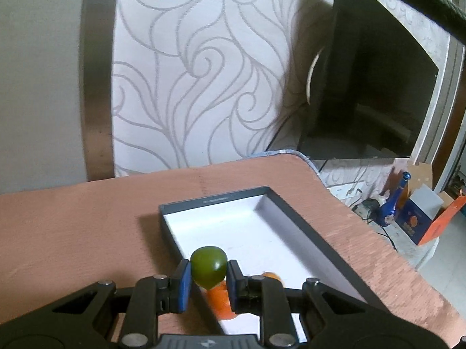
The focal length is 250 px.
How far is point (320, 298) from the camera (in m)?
0.080
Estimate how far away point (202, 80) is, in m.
0.481
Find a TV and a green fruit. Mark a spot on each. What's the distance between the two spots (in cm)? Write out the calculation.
TV: pixel (373, 77), depth ≈ 54.7 cm
Green fruit: pixel (208, 261), depth ≈ 14.6 cm
Offset across the image ≈ 64.8 cm
Depth offset = 54.7 - 14.6 = 40.1 cm
Distance = √(offset across the image² + depth offset²) = √(64.8² + 40.1²) = 76.2 cm
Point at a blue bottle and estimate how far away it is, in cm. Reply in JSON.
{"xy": [386, 211], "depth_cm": 103.3}
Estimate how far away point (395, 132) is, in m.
0.784
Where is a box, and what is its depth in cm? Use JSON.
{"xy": [422, 229], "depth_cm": 94.9}
